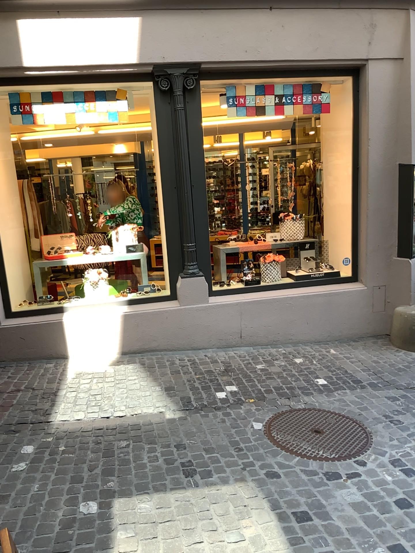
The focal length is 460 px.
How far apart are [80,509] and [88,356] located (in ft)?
7.39

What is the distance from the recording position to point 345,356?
459cm

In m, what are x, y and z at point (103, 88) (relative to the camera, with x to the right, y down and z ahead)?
(-0.98, -1.75, 4.33)

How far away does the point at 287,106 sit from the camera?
4.71 metres

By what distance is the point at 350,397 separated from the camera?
12.2 ft

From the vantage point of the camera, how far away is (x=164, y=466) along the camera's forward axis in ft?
9.13

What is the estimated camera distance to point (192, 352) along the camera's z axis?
476cm

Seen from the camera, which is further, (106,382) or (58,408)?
(106,382)

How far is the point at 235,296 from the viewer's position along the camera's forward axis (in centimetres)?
488

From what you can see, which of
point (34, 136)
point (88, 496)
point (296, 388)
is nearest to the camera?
point (88, 496)

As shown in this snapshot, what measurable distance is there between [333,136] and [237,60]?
130 cm

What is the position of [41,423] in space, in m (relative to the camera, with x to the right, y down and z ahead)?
(-1.21, 1.08, 3.34)

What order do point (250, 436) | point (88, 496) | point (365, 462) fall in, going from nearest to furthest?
point (88, 496) → point (365, 462) → point (250, 436)

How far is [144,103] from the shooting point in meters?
4.52

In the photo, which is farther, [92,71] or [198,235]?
[198,235]

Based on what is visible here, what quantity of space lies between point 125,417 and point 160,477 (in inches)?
33.6

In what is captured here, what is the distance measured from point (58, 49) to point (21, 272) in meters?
2.24

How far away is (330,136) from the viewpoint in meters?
4.90

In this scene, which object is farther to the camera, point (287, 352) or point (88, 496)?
point (287, 352)

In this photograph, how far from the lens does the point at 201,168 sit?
4664 mm

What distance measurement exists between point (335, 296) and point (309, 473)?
2.56 meters

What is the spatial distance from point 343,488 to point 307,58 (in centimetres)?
374

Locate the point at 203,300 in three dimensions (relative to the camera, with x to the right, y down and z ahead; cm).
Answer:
(-5, 26, 476)
